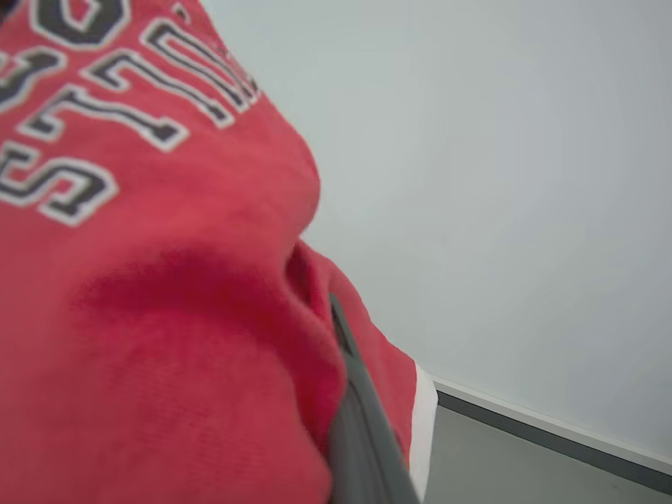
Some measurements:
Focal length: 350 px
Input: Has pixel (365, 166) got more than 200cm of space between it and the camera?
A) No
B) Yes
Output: A) No
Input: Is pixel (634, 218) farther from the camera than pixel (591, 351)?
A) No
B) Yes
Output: A) No
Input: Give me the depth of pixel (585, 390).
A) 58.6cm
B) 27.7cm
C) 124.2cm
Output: A) 58.6cm
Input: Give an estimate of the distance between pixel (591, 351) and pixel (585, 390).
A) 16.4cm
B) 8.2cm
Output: B) 8.2cm
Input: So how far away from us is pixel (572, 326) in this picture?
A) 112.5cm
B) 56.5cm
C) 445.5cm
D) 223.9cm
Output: B) 56.5cm
